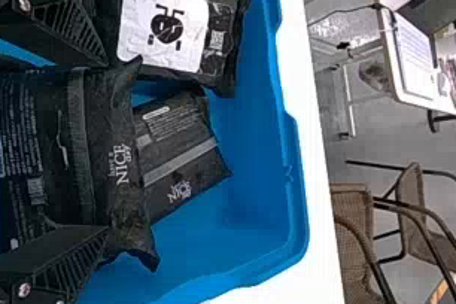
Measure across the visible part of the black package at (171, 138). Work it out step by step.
True span ~ 7.8 cm
Opposite edges: (159, 100), (191, 198)
Span in pixels = sqrt((191 - 159)**2 + (198 - 100)**2) = 103 px
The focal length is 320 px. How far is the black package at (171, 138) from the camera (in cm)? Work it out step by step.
Distance from the camera = focal length * true span / span in pixels = 320 * 7.8 / 103 = 24.2 cm
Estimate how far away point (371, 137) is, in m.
2.551
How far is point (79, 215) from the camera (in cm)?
18.3
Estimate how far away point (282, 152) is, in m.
0.271
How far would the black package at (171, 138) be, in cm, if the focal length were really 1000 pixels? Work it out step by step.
Distance from the camera = focal length * true span / span in pixels = 1000 * 7.8 / 103 = 75.7 cm
